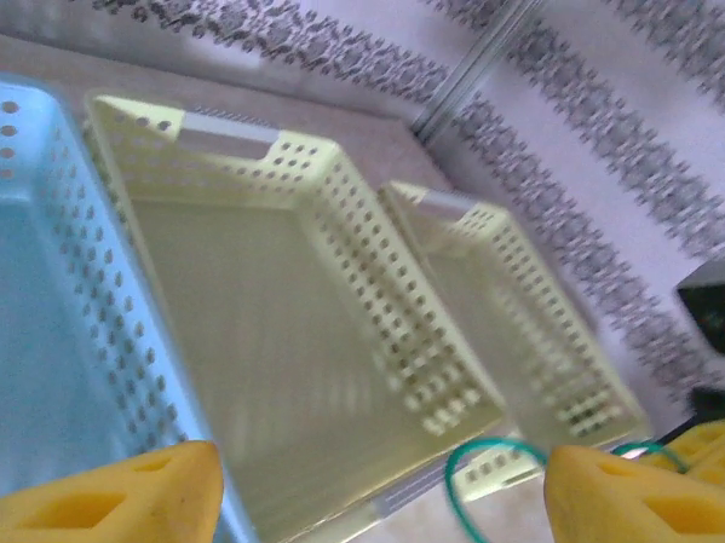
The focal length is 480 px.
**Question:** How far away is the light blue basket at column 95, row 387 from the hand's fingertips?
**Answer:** About 23.0 centimeters.

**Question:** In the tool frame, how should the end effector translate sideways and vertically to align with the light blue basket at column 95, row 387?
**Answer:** Left: 15.9 centimeters / down: 8.9 centimeters.

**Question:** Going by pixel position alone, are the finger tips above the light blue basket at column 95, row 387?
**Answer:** No.

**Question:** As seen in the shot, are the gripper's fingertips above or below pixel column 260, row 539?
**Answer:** Above.

